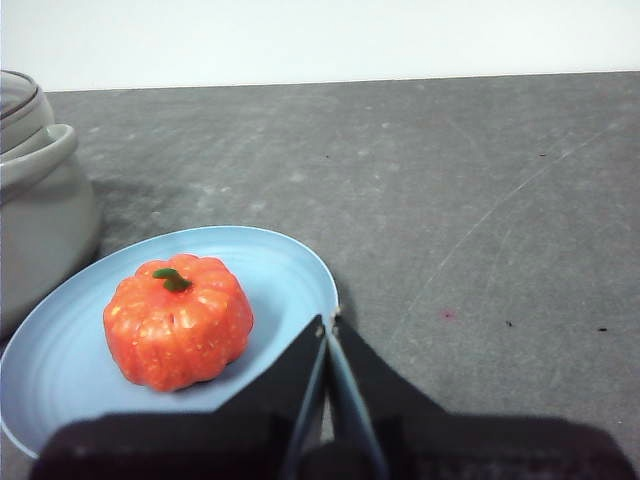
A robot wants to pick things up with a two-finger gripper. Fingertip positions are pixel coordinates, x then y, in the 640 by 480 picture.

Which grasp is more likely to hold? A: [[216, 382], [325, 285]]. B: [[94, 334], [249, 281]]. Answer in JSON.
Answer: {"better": "B", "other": "slips"}

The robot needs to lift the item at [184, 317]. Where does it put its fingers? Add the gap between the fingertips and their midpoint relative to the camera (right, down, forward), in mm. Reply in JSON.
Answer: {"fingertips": [[92, 348], [251, 284]], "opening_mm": 90, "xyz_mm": [-86, 43, 256]}

